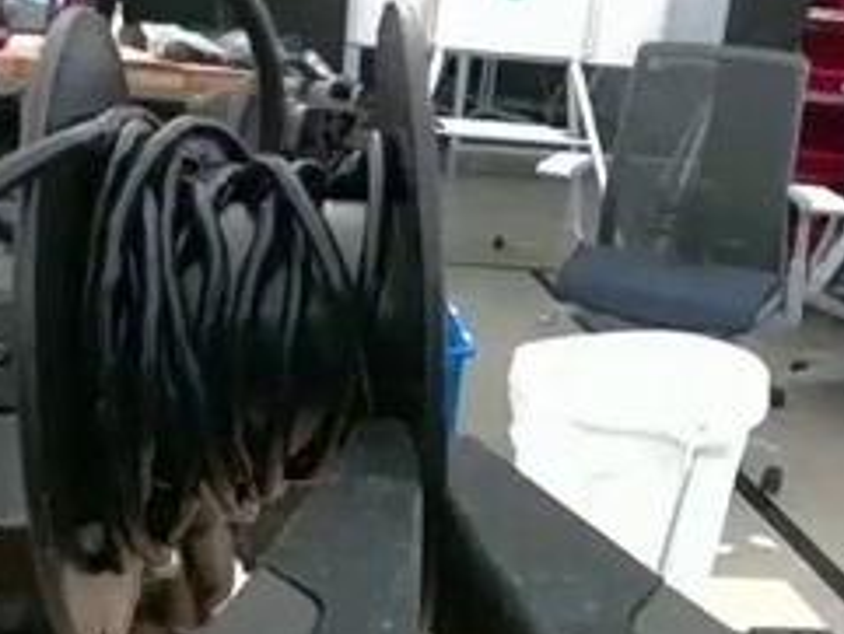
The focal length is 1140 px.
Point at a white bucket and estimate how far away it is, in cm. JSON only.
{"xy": [642, 404], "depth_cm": 179.6}
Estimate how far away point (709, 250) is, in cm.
292.9
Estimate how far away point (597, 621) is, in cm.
6.8
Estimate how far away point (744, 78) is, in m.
2.908
